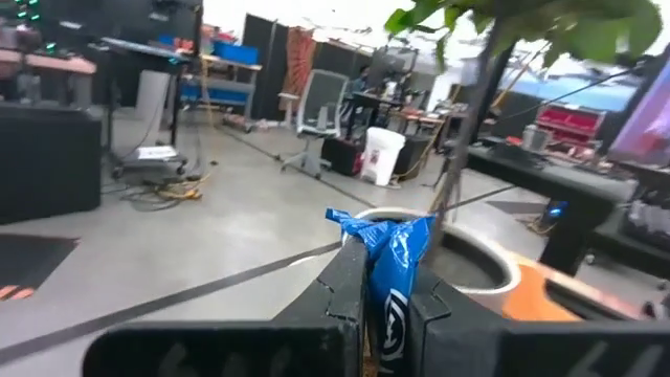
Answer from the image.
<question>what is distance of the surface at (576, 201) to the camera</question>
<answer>Roughly 0.81 meters</answer>
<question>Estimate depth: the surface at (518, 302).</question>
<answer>Roughly 0.42 meters</answer>
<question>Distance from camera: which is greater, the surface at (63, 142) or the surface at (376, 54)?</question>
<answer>The surface at (376, 54)</answer>
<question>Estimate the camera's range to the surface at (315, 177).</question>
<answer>Roughly 3.71 meters</answer>
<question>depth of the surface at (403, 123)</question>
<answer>Roughly 4.50 meters</answer>
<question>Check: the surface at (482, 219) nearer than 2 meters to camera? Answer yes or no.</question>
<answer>No</answer>
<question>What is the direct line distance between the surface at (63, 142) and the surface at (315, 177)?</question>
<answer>Roughly 2.28 meters</answer>
